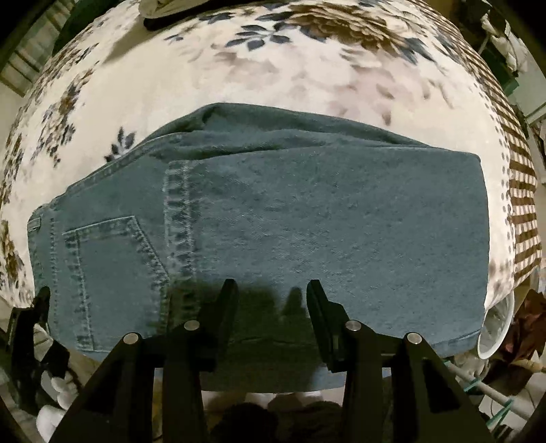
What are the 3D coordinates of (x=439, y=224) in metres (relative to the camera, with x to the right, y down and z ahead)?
(0.161, -0.008, 0.154)

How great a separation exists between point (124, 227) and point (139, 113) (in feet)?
0.413

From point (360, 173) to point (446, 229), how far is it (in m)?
0.111

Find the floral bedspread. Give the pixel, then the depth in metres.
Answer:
[239, 85], 0.165 metres

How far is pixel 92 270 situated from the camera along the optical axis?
16.8 cm

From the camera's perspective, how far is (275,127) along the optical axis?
0.530 feet

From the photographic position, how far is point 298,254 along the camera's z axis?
6.31 inches

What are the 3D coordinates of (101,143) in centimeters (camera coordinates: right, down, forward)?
(-20.1, -10.6, 17.2)

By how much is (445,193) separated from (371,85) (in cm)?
13.1

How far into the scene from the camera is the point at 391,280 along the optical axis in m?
0.157

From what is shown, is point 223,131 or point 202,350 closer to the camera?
point 202,350

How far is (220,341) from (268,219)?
0.333ft

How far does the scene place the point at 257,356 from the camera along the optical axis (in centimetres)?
15.7

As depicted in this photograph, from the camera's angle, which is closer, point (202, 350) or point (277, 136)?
point (202, 350)

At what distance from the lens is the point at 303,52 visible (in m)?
0.161

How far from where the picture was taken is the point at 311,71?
0.528ft

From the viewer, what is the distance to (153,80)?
16.9 cm
